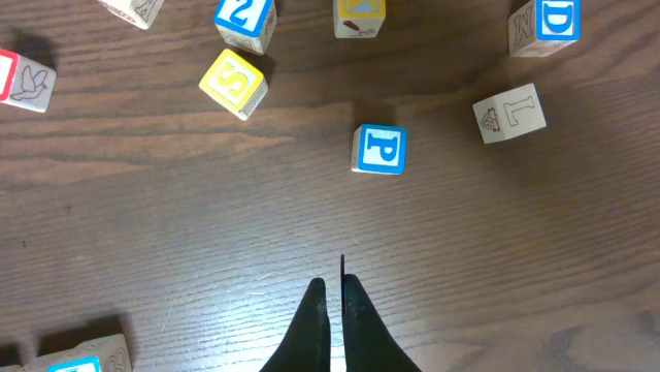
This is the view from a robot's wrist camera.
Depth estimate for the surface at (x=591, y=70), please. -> approx. 0.253 m
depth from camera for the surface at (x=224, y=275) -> approx. 0.235 m
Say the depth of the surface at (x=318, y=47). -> approx. 0.238 m
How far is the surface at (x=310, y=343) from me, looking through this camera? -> approx. 0.062 m
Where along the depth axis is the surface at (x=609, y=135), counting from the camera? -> approx. 0.254 m
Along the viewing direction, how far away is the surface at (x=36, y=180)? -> approx. 0.225 m
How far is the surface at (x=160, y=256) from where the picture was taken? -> approx. 0.232 m
